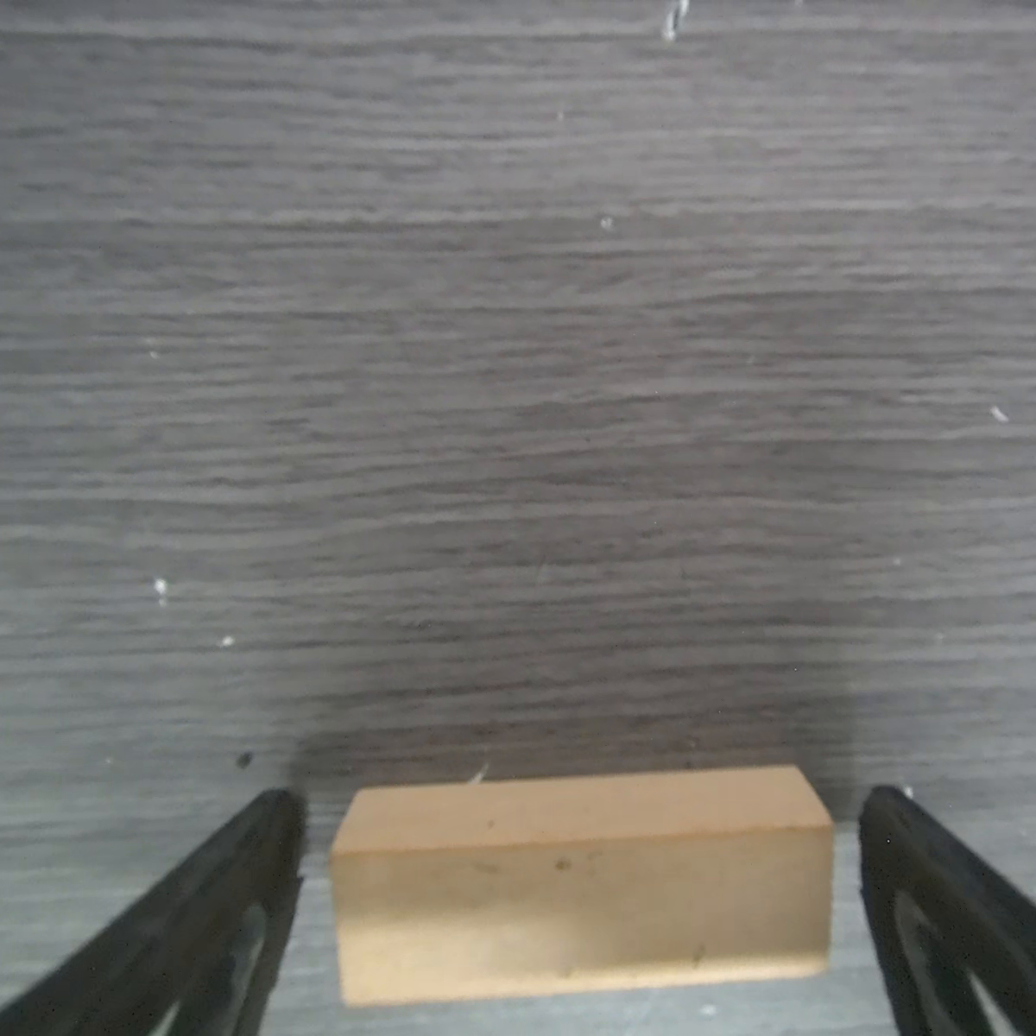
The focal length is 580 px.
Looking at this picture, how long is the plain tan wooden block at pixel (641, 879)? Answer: 70 millimetres
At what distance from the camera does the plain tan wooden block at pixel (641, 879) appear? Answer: 82 millimetres
